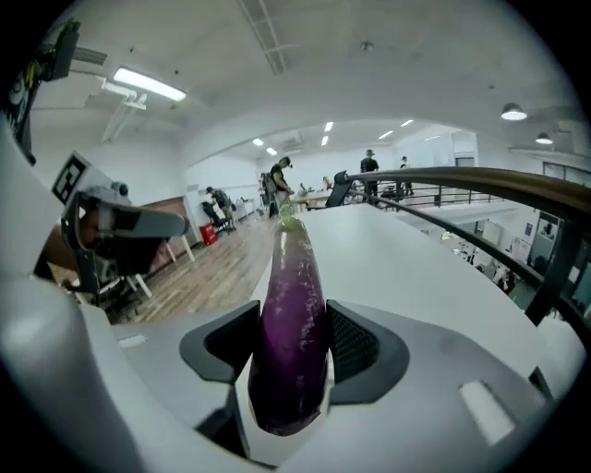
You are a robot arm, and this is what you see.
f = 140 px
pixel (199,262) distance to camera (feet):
8
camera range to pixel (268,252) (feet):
8
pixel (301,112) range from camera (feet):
8
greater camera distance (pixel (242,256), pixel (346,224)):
pixel (242,256)
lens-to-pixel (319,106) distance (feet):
7
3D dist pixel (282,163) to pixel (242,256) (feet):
7
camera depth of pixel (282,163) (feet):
9
